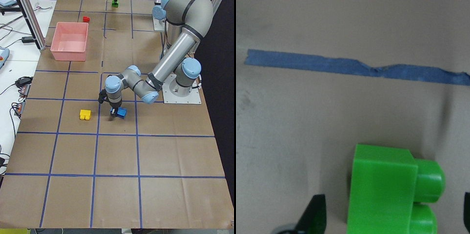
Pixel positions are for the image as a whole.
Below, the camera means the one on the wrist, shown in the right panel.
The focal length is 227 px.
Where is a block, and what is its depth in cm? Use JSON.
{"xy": [386, 190], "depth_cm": 13.0}
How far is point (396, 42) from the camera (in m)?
0.149
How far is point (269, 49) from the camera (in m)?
0.148
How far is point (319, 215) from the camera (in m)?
0.131
